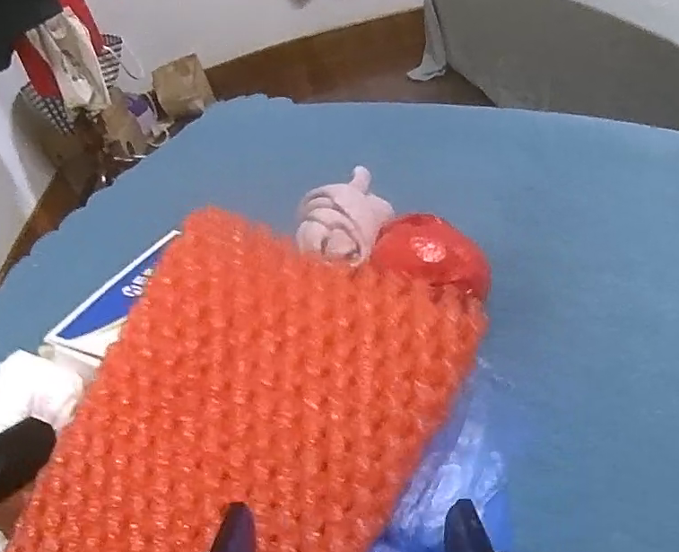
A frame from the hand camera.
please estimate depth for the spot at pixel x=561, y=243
26.1cm or so.

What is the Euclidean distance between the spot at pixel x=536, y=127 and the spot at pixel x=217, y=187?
Around 23.7cm.

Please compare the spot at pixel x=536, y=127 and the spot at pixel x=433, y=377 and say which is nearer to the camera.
The spot at pixel x=433, y=377 is closer to the camera.

